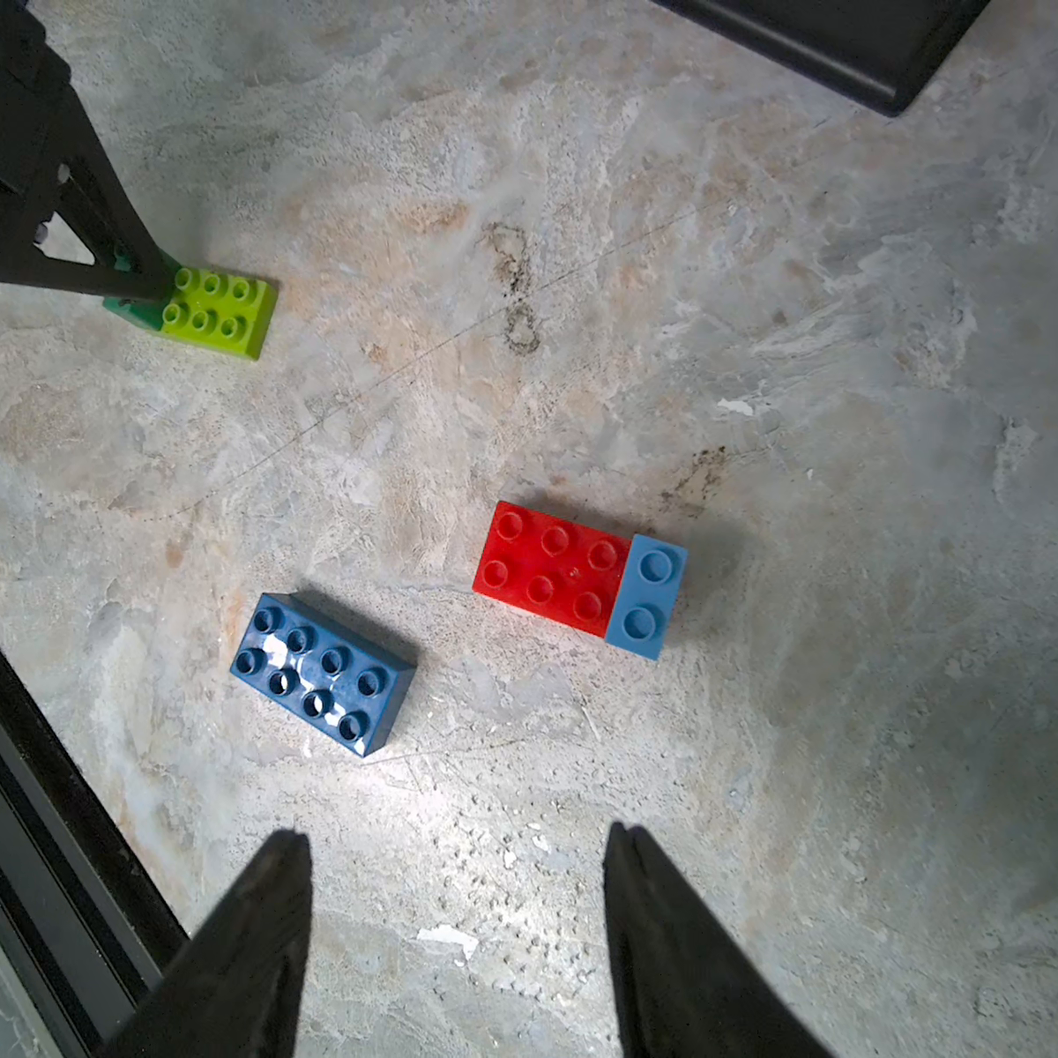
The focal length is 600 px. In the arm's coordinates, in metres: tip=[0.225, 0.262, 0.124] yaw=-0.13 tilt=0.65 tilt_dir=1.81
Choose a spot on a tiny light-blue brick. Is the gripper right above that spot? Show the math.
Tiny light-blue brick: at (646, 595)
Where the gripper would land: (535, 727)
Gap right in the picture ≈ 0.036 m
Gap up in the picture ≈ 0.042 m
Picture right, in the arm's axes = (cos(yaw), sin(yaw)) = (cos(-0.13), sin(-0.13)) = (0.992, -0.130)
Picture up, in the arm's axes = (-sin(yaw), cos(yaw)) = (0.130, 0.992)
Move = gap right × picture right + gap up × picture up = 0.036 × (0.992, -0.130) + 0.042 × (0.130, 0.992) = (0.041, 0.037) m
Target = tip + move = (0.225, 0.262) + (0.041, 0.037) = (0.266, 0.299) m
Distance to move = √(0.041² + 0.037²) = 0.055 m
Lined up (within 0.02 m)? 0.055 ≥ 0.02, so no
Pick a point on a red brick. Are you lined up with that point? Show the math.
Red brick: at (550, 566)
Where the gripper would land: (535, 727)
Gap right in the picture ≈ 0.007 m
Gap up in the picture ≈ 0.051 m
Picture right, in the arm's axes = (cos(yaw), sin(yaw)) = (cos(-0.13), sin(-0.13)) = (0.992, -0.130)
Picture up, in the arm's axes = (-sin(yaw), cos(yaw)) = (0.130, 0.992)
Move = gap right × picture right + gap up × picture up = 0.007 × (0.992, -0.130) + 0.051 × (0.130, 0.992) = (0.014, 0.050) m
Target = tip + move = (0.225, 0.262) + (0.014, 0.050) = (0.239, 0.312) m
Distance to move = √(0.014² + 0.050²) = 0.052 m
Lined up (within 0.02 m)? 0.052 ≥ 0.02, so no
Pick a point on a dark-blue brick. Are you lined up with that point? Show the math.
Dark-blue brick: at (320, 675)
Where the gripper would land: (535, 727)
Gap right in the picture ≈ -0.075 m
Gap up in the picture ≈ 0.015 m
Picture right, in the arm's axes = (cos(yaw), sin(yaw)) = (cos(-0.13), sin(-0.13)) = (0.992, -0.130)
Picture up, in the arm's axes = (-sin(yaw), cos(yaw)) = (0.130, 0.992)
Move = gap right × picture right + gap up × picture up = -0.075 × (0.992, -0.130) + 0.015 × (0.130, 0.992) = (-0.072, 0.025) m
Target = tip + move = (0.225, 0.262) + (-0.072, 0.025) = (0.153, 0.287) m
Distance to move = √((-0.072)² + 0.025²) = 0.076 m
Lined up (within 0.02 m)? 0.076 ≥ 0.02, so no
